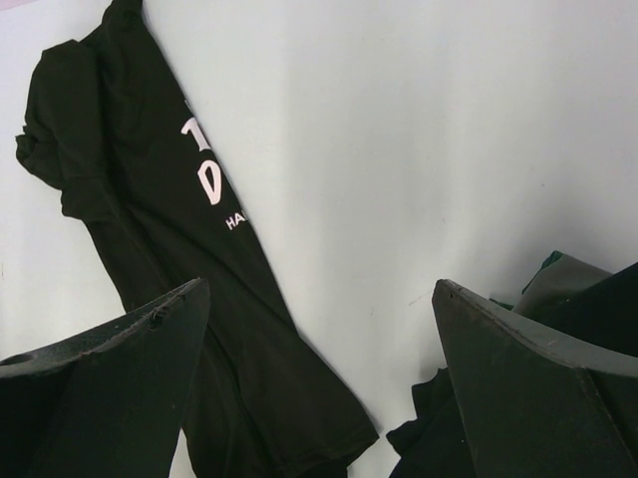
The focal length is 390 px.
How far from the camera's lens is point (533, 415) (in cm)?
7.8

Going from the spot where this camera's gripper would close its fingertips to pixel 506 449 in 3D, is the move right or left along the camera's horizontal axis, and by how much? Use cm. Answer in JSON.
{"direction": "right", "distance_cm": 4.4}

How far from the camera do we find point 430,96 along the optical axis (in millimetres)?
365

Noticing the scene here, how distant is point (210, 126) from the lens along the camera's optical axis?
0.448 meters

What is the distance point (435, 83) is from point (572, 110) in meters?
0.118

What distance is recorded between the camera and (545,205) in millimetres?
333

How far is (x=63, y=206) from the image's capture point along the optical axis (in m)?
0.498

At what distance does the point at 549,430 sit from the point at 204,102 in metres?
0.464

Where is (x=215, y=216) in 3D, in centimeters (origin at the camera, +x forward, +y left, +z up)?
(44.1, 12.2, 2.8)

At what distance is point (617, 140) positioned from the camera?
314 millimetres

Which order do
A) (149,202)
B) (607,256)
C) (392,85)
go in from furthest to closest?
(149,202) → (392,85) → (607,256)

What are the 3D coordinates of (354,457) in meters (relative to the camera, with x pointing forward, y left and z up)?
(0.381, -0.030, -0.213)

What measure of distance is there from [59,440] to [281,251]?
35.3cm

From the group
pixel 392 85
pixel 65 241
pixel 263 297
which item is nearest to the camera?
pixel 392 85

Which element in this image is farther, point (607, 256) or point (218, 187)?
point (218, 187)

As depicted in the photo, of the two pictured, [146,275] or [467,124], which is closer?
[467,124]

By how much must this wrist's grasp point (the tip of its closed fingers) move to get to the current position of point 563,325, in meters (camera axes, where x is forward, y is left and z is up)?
(0.085, -0.147, -0.034)

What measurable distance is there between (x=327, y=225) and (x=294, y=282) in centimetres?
7.0

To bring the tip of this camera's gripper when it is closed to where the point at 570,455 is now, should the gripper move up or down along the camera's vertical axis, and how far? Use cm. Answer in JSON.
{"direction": "down", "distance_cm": 2.2}

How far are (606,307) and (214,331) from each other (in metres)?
0.363

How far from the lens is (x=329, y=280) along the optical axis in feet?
1.314

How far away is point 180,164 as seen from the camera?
0.457 m

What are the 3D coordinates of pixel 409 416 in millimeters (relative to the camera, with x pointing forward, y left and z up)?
(374, -83, -169)

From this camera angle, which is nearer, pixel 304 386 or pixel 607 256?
pixel 607 256

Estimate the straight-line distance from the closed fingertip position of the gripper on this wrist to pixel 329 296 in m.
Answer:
0.254

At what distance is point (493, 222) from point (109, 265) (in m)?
0.448

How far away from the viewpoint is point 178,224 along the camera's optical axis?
45.7 centimetres
